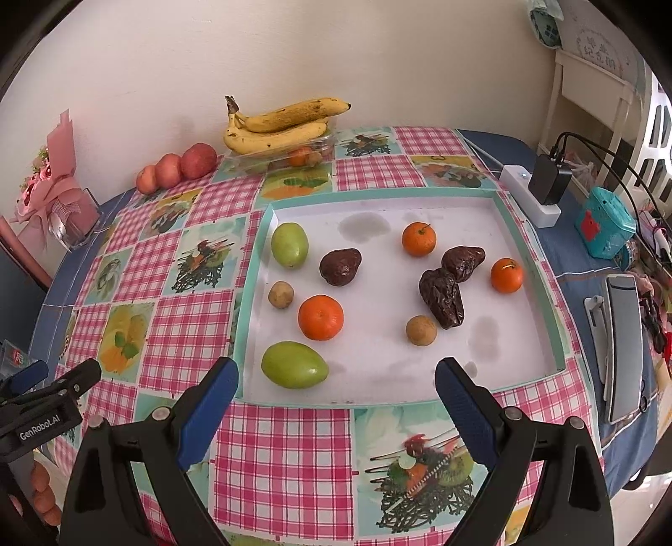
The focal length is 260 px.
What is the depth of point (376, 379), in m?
0.207
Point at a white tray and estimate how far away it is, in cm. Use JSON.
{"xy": [509, 334], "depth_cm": 20.5}
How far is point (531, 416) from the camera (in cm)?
16.1
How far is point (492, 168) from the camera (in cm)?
35.2
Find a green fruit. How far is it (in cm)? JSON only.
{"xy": [290, 364], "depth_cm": 19.0}
